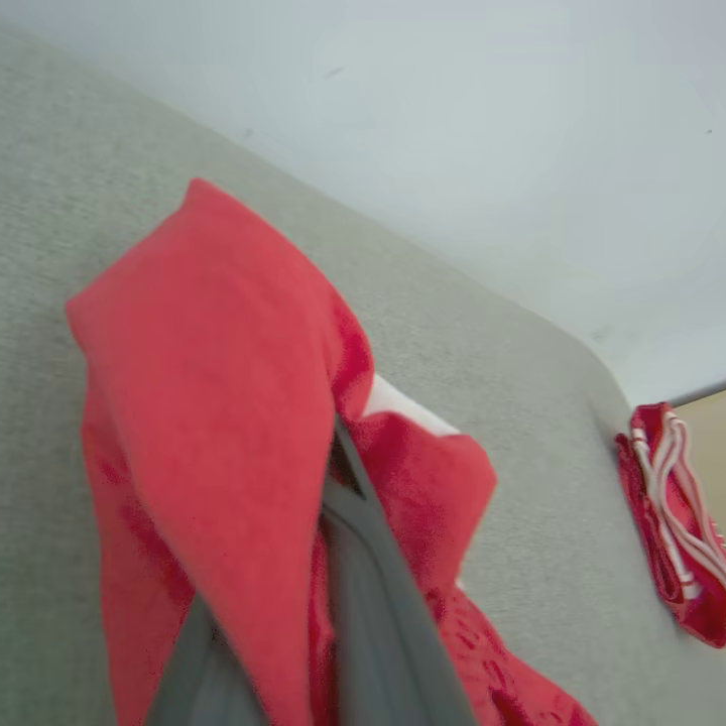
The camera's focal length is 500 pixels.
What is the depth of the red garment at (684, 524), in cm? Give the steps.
Physical size: about 5.1 cm
Endpoints: (642, 540), (710, 516)
Apparent size = sqrt((710 - 642)^2 + (540 - 516)^2) = 72 px
Depth = focal length * physical size / apparent size = 500 * 5.1 / 72 = 35.4 cm
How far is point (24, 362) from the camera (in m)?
0.14
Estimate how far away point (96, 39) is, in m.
0.42
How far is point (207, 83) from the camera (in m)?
0.46
